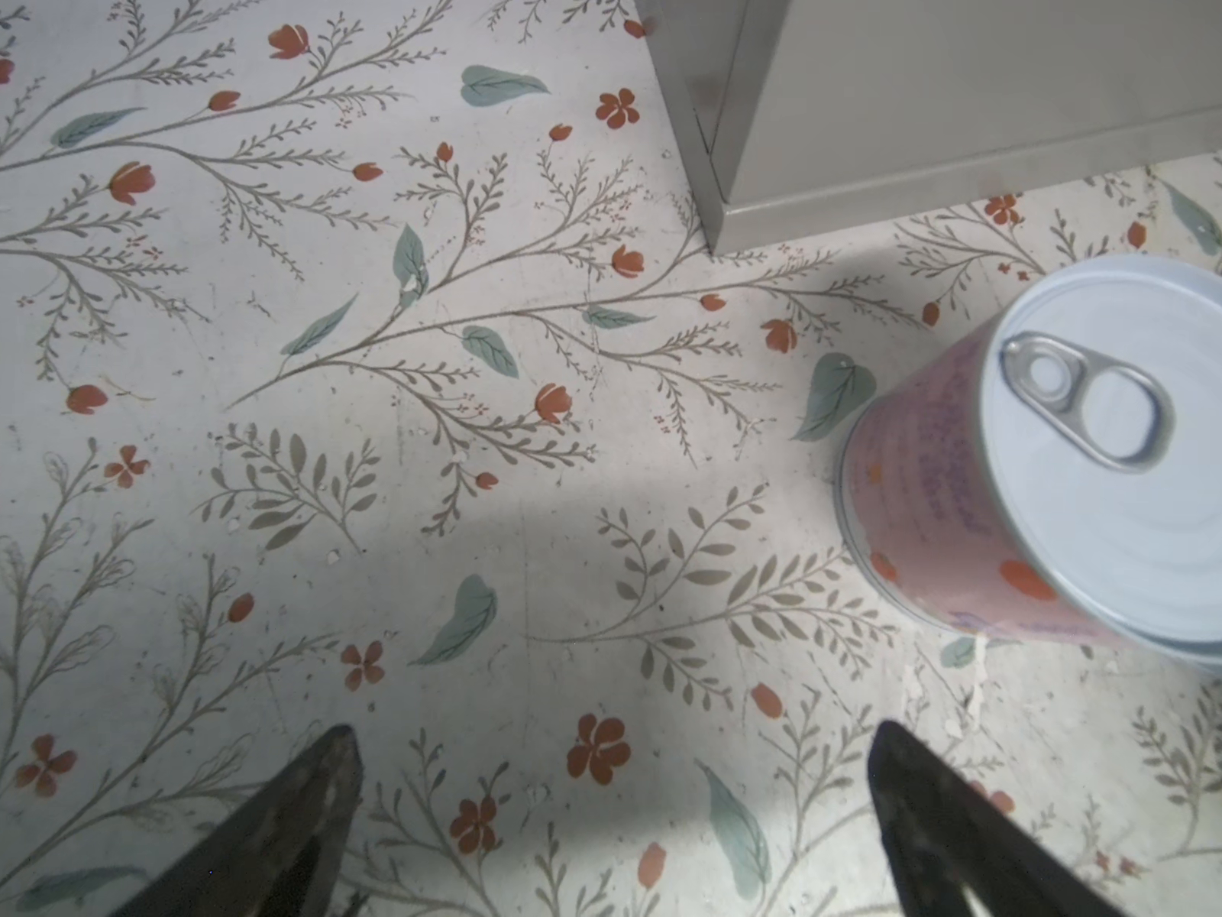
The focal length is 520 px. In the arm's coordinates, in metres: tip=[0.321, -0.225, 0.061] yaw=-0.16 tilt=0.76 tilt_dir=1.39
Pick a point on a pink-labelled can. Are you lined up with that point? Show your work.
Pink-labelled can: pixel (1087, 485)
Where the gripper would land if it went straight down: (603, 712)
Gap right in the image ≈ 0.091 m
Gap up in the image ≈ 0.044 m
Image right, in the arm's axes = (cos(yaw), sin(yaw)) = (cos(-0.16), sin(-0.16)) = (0.987, -0.159)
Image up, in the arm's axes = (-sin(yaw), cos(yaw)) = (0.159, 0.987)
Move = gap right × image right + gap up × image up = 0.091 × (0.987, -0.159) + 0.044 × (0.159, 0.987) = (0.097, 0.029) m
Goal = tip + move = (0.321, -0.225) + (0.097, 0.029) = (0.418, -0.196) m
Distance to move = √(0.097² + 0.029²) = 0.101 m
Lined up (within 0.02 m)? 0.101 ≥ 0.02, so no
